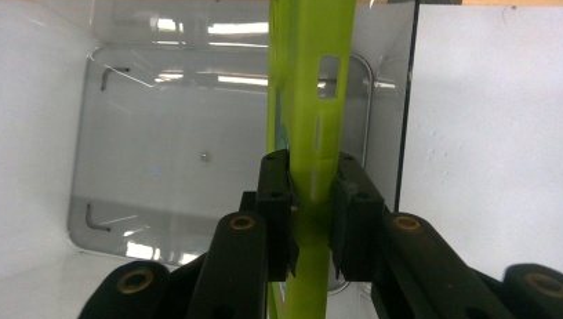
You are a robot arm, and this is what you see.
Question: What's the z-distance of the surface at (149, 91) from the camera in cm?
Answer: 22.8 cm

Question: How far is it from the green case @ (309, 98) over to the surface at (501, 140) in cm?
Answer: 17.2 cm

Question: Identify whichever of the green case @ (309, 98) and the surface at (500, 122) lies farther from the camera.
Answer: the surface at (500, 122)

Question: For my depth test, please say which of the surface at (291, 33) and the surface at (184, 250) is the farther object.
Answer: the surface at (184, 250)

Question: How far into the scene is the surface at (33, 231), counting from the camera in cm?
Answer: 24.2 cm

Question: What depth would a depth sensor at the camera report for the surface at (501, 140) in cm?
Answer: 19.0 cm

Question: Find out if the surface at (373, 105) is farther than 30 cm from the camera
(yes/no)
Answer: no

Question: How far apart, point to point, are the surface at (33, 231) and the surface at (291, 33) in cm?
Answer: 27.8 cm

